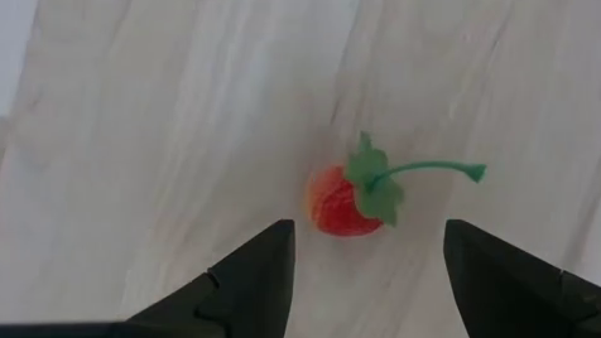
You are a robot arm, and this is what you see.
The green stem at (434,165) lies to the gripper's right.
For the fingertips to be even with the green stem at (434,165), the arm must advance 3.1 cm.
